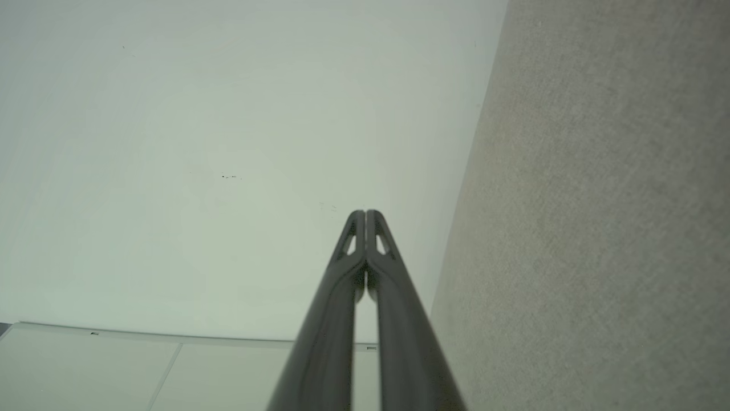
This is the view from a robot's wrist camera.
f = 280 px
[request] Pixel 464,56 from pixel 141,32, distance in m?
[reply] 0.530 m
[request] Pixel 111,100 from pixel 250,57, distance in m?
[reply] 0.284 m
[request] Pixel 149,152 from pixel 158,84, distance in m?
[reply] 0.138 m
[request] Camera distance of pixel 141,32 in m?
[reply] 0.441 m
